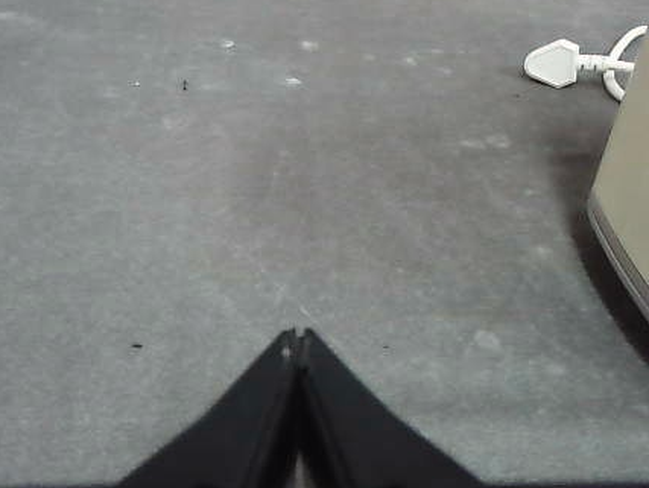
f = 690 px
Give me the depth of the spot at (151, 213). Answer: Depth: 13.8 inches.
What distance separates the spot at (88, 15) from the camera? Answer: About 22.1 inches from the camera.
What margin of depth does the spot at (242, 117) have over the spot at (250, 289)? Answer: Looks like 5.0 inches.
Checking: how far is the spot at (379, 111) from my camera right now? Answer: Roughly 18.1 inches.
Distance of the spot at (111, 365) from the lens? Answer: Approximately 10.6 inches.
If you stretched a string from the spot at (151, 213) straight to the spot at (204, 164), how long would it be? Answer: Just about 2.1 inches.
